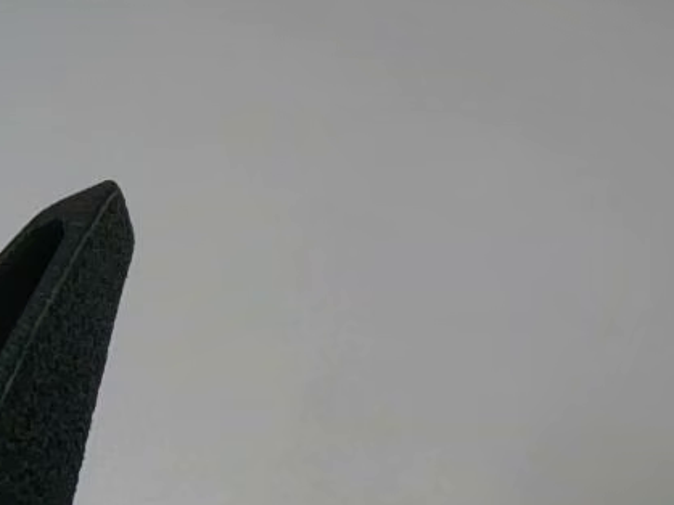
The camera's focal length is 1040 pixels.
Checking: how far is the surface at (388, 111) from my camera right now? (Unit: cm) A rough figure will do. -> 35 cm
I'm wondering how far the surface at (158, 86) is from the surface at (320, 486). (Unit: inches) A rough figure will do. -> 7 in
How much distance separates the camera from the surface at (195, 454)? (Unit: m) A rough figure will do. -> 0.26 m
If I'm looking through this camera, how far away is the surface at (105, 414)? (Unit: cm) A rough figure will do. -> 27 cm
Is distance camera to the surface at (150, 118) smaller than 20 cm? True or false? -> false
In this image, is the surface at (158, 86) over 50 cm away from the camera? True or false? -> false
